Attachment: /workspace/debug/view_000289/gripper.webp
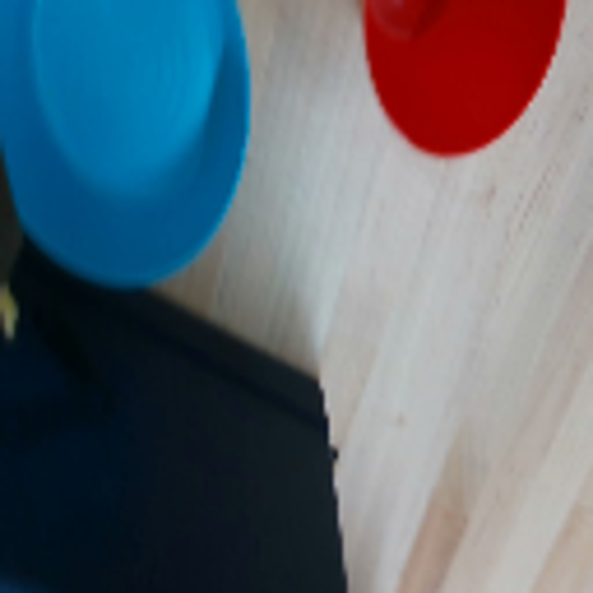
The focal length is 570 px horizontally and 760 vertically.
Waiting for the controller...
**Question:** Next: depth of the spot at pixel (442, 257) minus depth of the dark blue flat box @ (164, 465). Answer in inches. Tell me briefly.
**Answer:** 3.8 in behind.

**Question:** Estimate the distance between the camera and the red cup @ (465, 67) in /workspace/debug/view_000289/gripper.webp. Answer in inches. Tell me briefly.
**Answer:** Close to 10.1 in.

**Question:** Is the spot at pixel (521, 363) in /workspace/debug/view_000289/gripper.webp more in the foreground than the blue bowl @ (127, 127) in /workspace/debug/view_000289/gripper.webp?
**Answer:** No.

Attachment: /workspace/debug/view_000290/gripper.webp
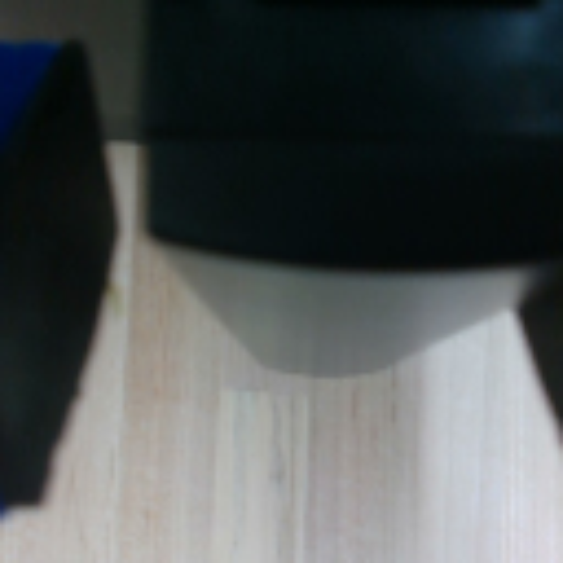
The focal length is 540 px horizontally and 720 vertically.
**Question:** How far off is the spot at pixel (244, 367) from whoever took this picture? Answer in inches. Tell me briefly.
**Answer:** The camera is 7.8 in from the spot at pixel (244, 367).

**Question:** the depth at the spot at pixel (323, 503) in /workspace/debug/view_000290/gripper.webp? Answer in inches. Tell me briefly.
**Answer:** Looks like 7.7 in.

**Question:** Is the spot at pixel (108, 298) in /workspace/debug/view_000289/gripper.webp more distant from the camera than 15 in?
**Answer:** No.

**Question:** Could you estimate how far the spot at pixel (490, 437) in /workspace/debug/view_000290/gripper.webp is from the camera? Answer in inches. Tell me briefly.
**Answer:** Approximately 7.6 in.

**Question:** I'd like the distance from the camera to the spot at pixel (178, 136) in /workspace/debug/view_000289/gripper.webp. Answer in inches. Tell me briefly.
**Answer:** It's 11.3 in away.

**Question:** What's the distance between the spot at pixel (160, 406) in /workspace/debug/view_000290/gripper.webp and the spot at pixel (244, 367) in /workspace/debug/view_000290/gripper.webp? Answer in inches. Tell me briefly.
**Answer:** Around 1.3 in, point to point.

